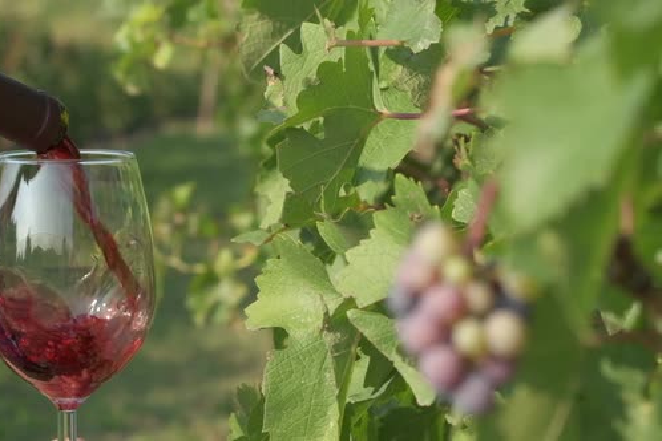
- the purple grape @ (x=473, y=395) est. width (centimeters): 1.2
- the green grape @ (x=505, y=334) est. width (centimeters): 1.3
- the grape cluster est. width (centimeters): 4.5
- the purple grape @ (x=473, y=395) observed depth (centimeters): 57.7
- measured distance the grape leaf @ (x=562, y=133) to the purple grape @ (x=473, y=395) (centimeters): 9.0
